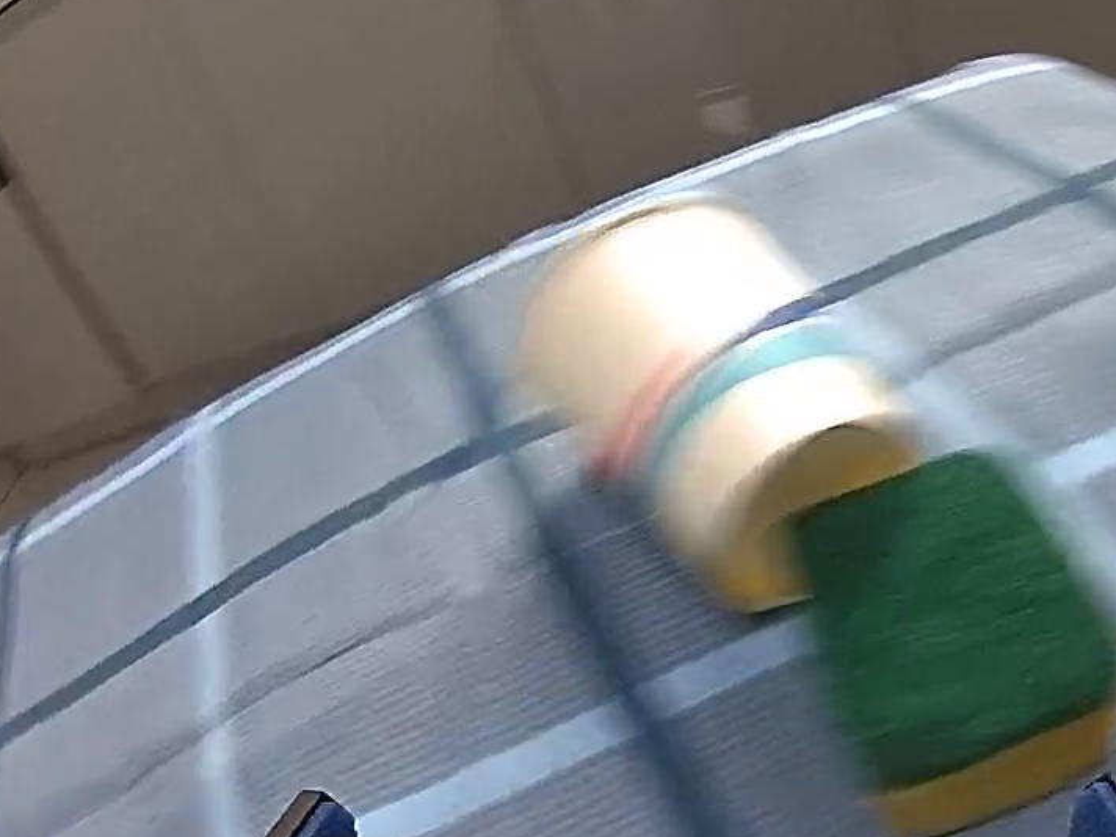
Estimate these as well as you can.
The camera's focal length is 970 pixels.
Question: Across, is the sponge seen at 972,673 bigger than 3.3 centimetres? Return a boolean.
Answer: true

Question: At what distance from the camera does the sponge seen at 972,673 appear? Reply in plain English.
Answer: The sponge seen at 972,673 appears at a camera distance of 16.1 centimetres.

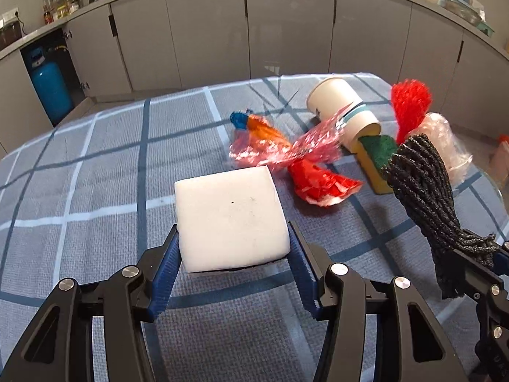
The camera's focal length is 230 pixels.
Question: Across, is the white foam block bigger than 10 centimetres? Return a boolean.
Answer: false

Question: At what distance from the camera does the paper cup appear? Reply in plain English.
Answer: The paper cup appears at a camera distance of 24.8 centimetres.

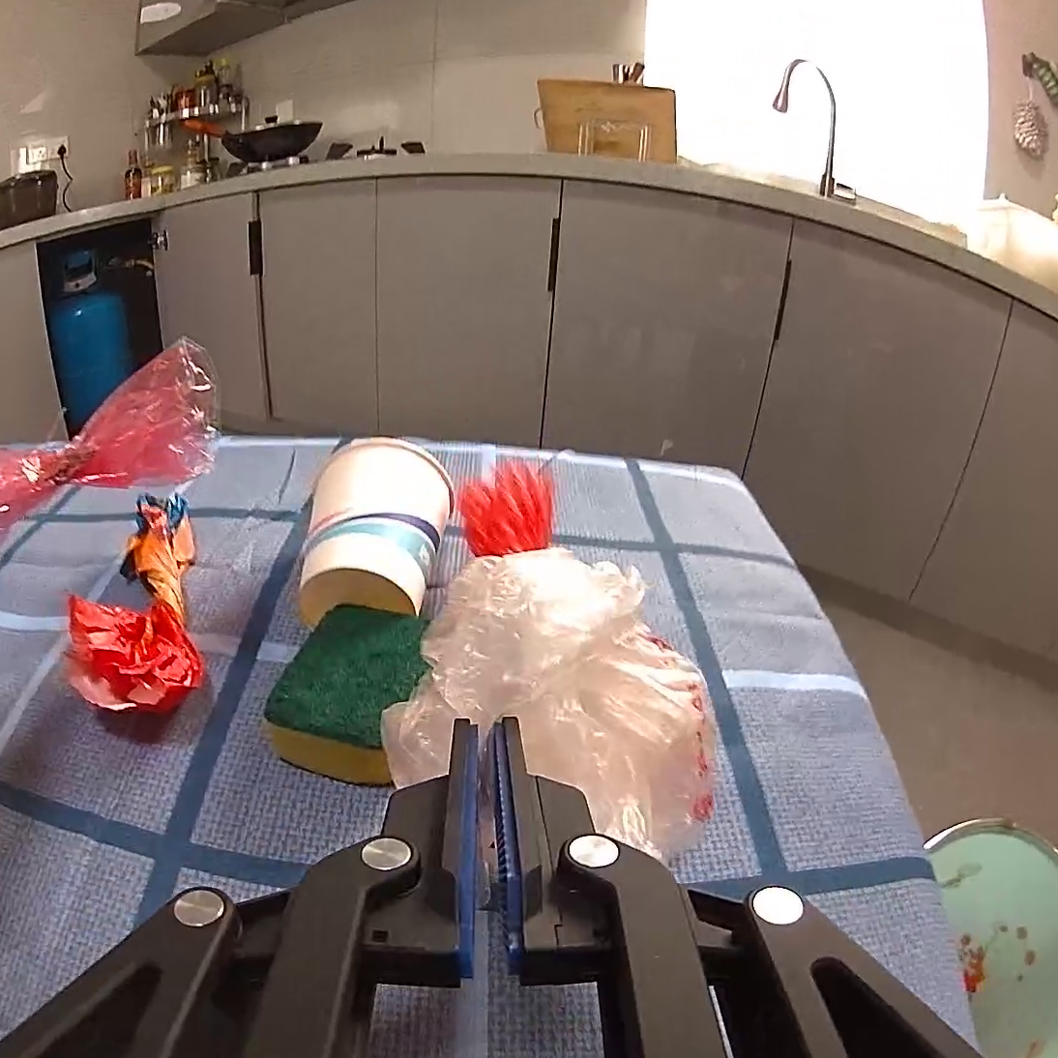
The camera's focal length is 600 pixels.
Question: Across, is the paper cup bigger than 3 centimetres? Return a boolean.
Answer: true

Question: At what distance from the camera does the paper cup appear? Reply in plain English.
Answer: The paper cup appears at a camera distance of 26.1 centimetres.

